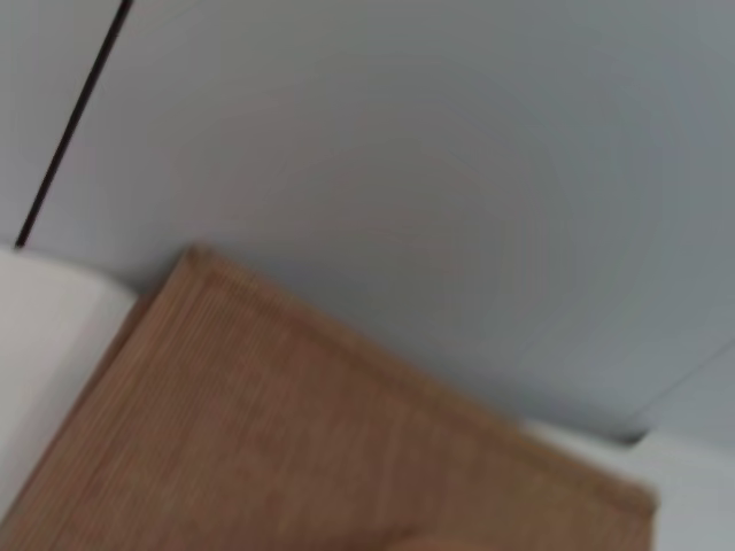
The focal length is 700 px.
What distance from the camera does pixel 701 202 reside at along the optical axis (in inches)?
13.21

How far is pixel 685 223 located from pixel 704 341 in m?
0.11

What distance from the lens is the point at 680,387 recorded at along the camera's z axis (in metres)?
0.46

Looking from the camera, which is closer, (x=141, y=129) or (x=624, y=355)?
(x=141, y=129)

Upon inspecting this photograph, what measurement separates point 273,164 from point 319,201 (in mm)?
30

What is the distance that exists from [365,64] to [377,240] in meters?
0.10

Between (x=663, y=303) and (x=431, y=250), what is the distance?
13.7 cm

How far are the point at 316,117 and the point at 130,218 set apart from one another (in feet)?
0.37

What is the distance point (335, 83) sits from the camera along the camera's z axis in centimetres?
28.9

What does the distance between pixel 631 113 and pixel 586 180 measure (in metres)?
0.04

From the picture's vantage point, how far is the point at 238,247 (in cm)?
36.3

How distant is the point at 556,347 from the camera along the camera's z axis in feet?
1.39

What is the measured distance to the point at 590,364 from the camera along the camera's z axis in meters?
0.44

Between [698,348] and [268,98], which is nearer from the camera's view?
[268,98]

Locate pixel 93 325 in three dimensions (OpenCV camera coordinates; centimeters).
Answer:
(-13.8, 2.4, 36.6)

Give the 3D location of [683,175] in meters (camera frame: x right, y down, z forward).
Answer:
(0.148, -0.047, 0.323)

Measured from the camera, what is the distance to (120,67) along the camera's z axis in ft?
0.94

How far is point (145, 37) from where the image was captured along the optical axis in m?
0.28

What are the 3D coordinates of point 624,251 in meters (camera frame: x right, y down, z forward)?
(0.135, -0.014, 0.360)

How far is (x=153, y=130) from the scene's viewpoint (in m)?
0.31
